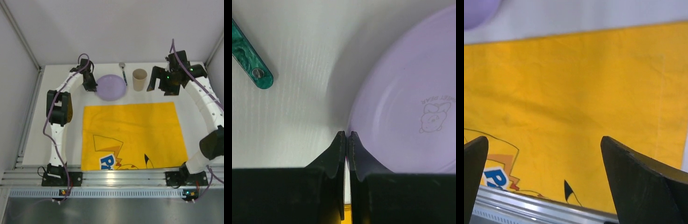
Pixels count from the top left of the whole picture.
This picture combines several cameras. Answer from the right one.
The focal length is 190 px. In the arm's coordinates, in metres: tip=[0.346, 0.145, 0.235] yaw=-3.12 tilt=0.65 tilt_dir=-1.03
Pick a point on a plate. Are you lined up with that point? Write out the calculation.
Plate: at (466, 8)
Where the gripper would land, going straight down: (588, 88)
Gap right in the image ~ -0.249 m
Gap up in the image ~ 0.143 m
Image right, in the arm's axes = (cos(yaw), sin(yaw)) = (cos(-3.12), sin(-3.12)) = (-1.000, -0.022)
Image up, in the arm's axes = (-sin(yaw), cos(yaw)) = (0.022, -1.000)
Move = gap right * image right + gap up * image up = -0.249 * (-1.000, -0.022) + 0.143 * (0.022, -1.000) = (0.252, -0.138) m
New position = tip + move = (0.346, 0.145) + (0.252, -0.138) = (0.598, 0.007) m
Distance to move = sqrt(0.252**2 + (-0.138)**2) = 0.287 m
Lined up (within 0.02 m)? 0.287 >= 0.02, so no
